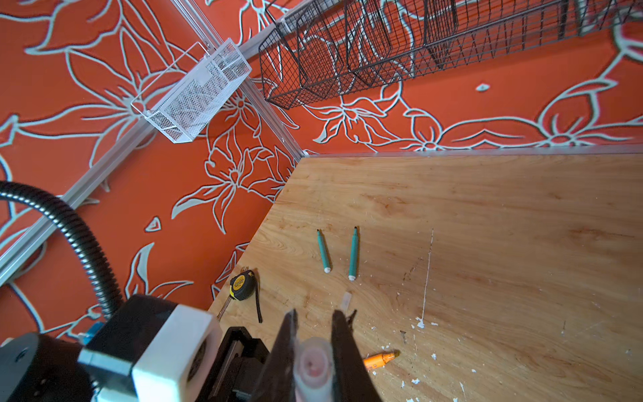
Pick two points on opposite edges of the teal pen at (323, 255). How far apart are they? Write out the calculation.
Actual size ~ 11.4 cm
Edges: (318, 229), (327, 272)
Size in the image = sqrt((327 - 318)**2 + (272 - 229)**2) = 44 px
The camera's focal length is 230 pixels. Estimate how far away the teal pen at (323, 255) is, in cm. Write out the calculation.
Distance = focal length * actual size / size in the image = 230 * 11.4 / 44 = 59.6 cm
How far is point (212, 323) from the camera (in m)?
0.111
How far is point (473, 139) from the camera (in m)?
0.520
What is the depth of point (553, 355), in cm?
28.7
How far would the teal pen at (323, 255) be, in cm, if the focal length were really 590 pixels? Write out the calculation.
Distance = focal length * actual size / size in the image = 590 * 11.4 / 44 = 152.9 cm
